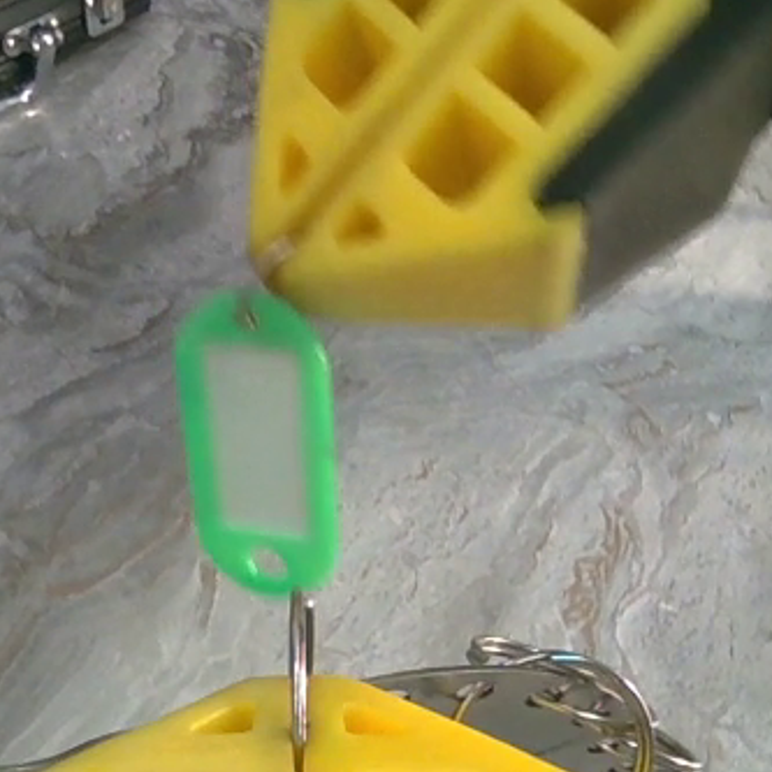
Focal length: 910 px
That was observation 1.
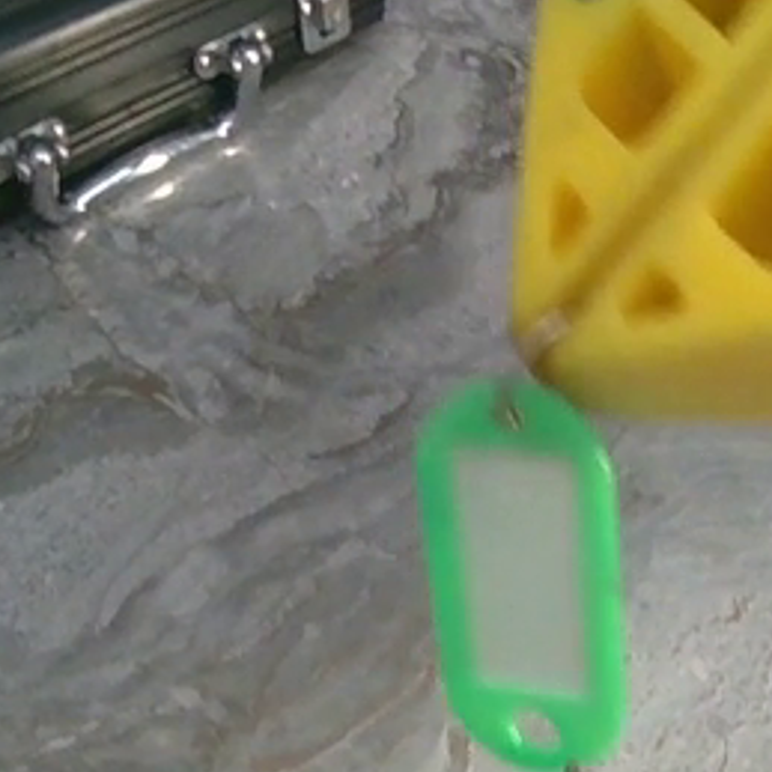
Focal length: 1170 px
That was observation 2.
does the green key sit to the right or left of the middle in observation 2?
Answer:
Right
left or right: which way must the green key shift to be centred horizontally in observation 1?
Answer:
Right
